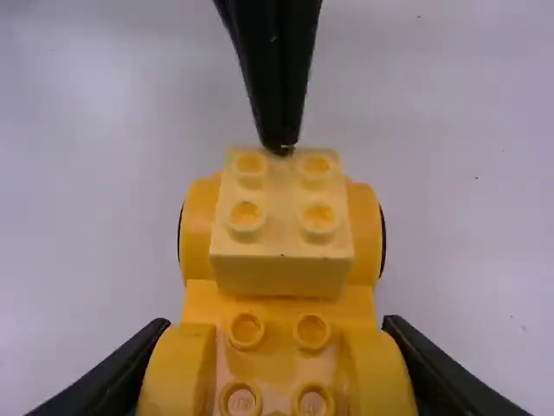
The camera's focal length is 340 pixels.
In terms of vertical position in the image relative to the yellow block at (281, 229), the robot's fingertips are further down.
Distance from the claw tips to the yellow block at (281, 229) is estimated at 4 centimeters.
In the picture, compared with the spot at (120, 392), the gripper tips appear higher.
